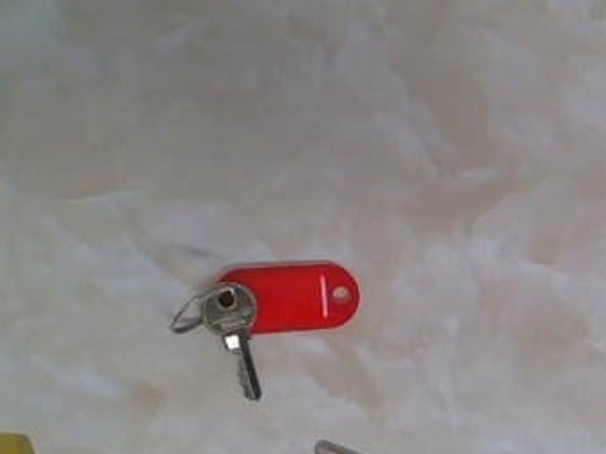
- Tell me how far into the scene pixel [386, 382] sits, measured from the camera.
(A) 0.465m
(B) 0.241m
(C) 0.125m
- (B) 0.241m
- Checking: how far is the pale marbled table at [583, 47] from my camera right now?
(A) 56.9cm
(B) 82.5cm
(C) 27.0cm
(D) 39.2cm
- (C) 27.0cm
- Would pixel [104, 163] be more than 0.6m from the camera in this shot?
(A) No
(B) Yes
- (A) No
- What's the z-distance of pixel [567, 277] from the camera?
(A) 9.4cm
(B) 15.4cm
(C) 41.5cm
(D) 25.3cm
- (D) 25.3cm
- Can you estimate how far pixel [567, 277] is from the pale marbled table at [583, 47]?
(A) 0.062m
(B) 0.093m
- (B) 0.093m
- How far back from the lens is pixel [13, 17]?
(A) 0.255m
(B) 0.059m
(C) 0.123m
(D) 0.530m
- (A) 0.255m
